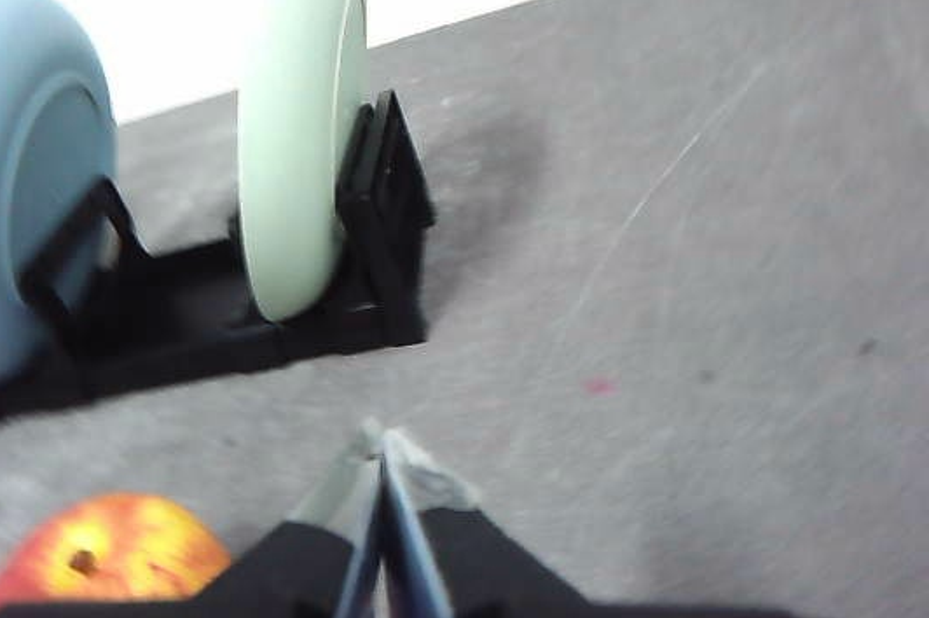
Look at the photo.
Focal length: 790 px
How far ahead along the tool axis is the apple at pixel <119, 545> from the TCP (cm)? 7 cm
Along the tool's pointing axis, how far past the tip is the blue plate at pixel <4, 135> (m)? 0.22 m
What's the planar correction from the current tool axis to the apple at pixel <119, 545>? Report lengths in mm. 75 mm to the left and 74 mm down
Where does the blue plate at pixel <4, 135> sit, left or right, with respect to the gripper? left
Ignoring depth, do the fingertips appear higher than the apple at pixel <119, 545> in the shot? yes
